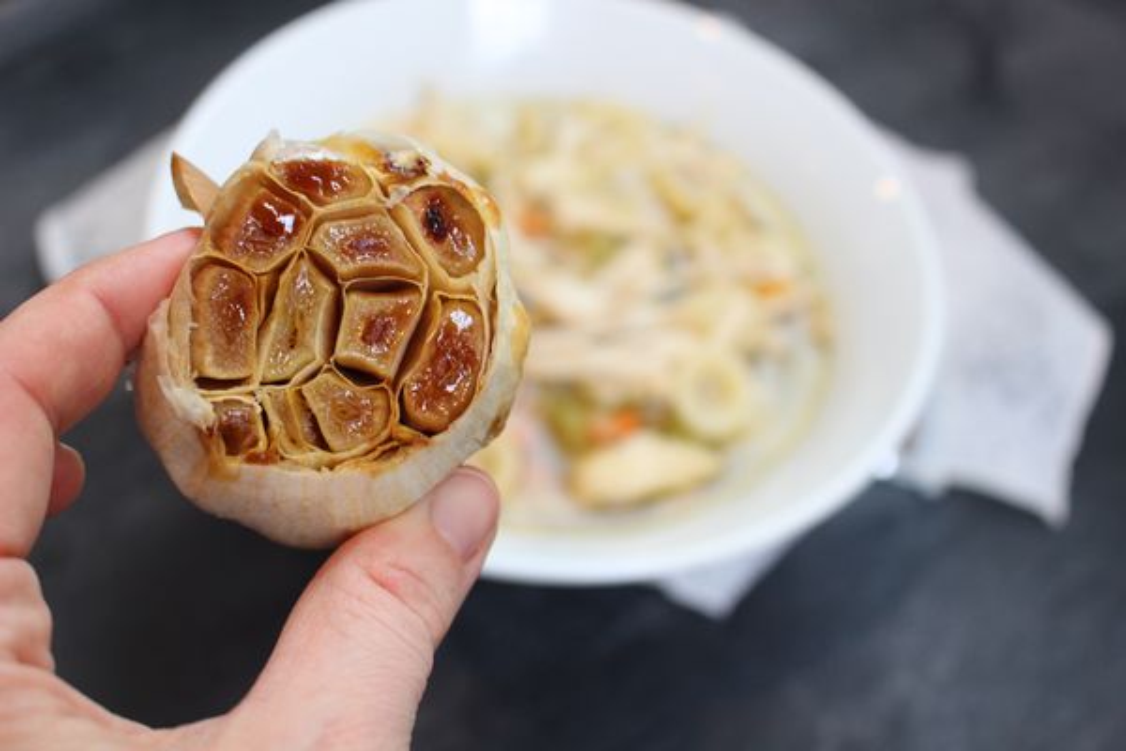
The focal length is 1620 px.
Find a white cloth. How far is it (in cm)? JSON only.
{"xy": [974, 391], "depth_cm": 43.7}
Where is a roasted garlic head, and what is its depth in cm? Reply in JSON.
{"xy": [331, 337], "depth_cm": 23.1}
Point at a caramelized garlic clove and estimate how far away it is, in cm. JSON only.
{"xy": [445, 367], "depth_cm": 23.1}
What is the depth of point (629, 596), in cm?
38.6
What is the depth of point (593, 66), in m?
0.483
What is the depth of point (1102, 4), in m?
0.585
